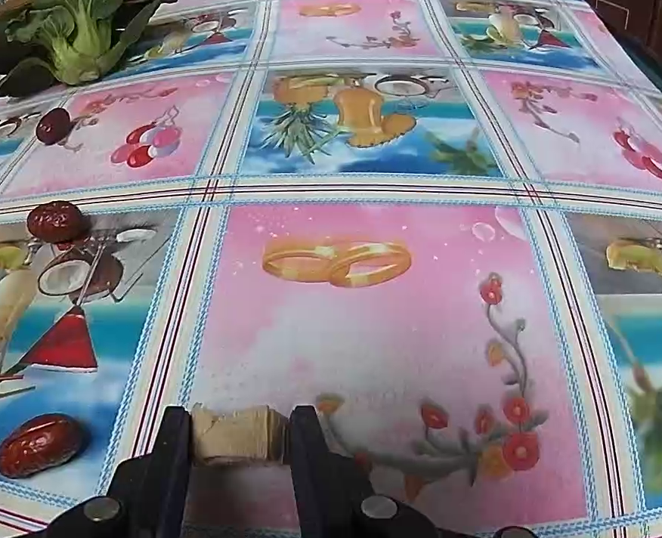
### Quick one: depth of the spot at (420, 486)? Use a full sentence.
The photo places the spot at (420, 486) at a depth of 0.116 meters.

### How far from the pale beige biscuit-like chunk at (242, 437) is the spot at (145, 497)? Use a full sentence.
The distance separating the spot at (145, 497) and the pale beige biscuit-like chunk at (242, 437) is roughly 0.035 meters.

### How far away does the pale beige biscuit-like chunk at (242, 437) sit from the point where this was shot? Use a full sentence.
The z-distance from the camera to the pale beige biscuit-like chunk at (242, 437) is 0.107 meters.

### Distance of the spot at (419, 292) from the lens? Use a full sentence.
The spot at (419, 292) appears at a camera distance of 0.161 meters.

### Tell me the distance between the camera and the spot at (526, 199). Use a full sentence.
From the lens, the spot at (526, 199) is about 0.196 meters away.

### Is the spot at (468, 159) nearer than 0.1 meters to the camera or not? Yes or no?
no

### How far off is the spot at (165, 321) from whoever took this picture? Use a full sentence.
The distance from the camera to the spot at (165, 321) is 0.154 meters.

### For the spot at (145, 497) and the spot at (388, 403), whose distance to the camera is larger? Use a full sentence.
Between the spot at (145, 497) and the spot at (388, 403), the one lying at greater depth is the spot at (388, 403).

